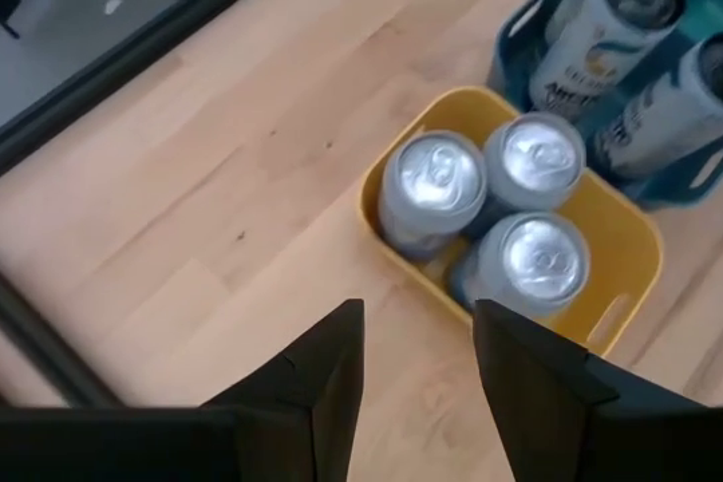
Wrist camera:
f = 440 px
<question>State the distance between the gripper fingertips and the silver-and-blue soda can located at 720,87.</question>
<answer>~26.6 cm</answer>
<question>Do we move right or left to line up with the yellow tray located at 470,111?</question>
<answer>right</answer>
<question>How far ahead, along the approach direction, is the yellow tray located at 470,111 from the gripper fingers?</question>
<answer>~25.9 cm</answer>
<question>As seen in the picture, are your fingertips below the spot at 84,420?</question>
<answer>no</answer>
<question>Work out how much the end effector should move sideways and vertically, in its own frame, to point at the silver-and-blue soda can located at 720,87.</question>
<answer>right 19.0 cm, up 5.6 cm</answer>
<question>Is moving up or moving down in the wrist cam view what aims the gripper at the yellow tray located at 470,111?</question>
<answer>up</answer>
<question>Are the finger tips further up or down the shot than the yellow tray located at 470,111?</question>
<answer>down</answer>
